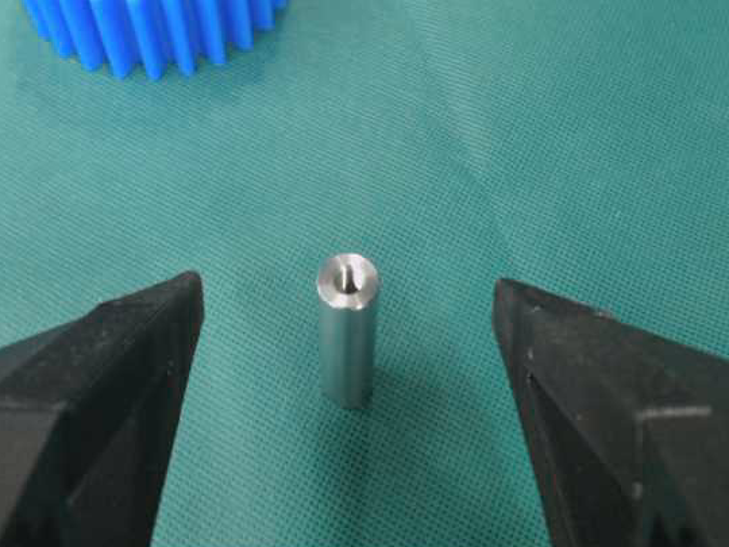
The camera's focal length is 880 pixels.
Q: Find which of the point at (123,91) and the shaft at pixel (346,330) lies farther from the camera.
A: The farther one is the point at (123,91).
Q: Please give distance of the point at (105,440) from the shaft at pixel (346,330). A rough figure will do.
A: It's about 6 cm.
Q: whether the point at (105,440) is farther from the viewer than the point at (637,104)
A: no
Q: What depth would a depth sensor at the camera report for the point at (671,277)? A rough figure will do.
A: Around 21 cm.
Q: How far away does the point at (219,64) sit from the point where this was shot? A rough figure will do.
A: Around 25 cm.
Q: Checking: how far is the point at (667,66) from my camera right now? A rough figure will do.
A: Estimated at 25 cm.
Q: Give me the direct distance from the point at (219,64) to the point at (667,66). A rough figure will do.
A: Just about 13 cm.
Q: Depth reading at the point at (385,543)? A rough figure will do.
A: Estimated at 18 cm.
